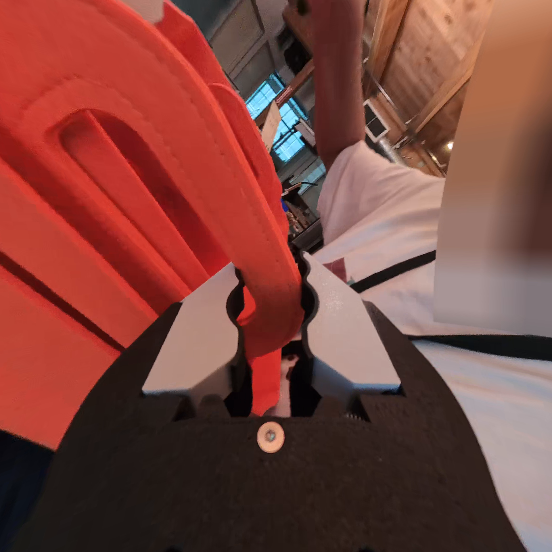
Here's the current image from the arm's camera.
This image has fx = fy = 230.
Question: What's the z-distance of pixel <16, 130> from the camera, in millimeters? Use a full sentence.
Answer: The z-distance from the camera to pixel <16, 130> is 76 millimeters.

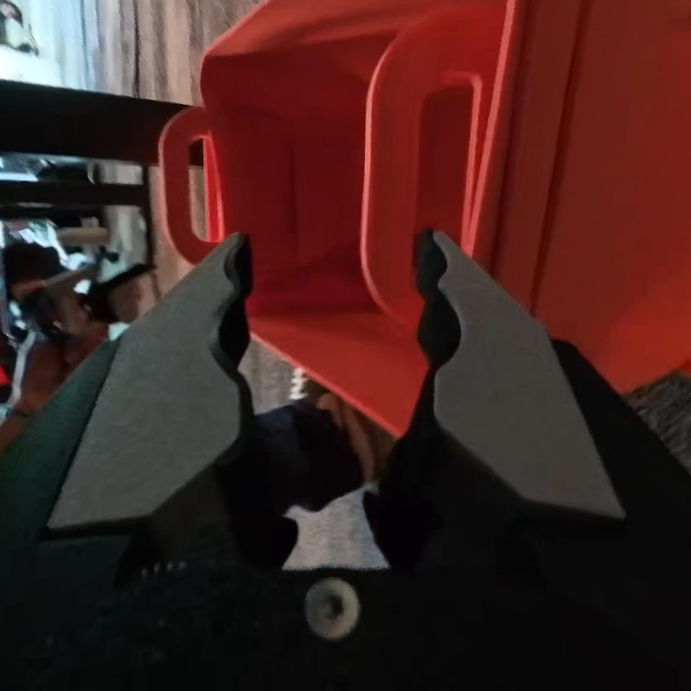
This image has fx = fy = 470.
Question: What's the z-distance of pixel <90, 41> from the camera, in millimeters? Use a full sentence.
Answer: The z-distance from the camera to pixel <90, 41> is 2243 millimeters.

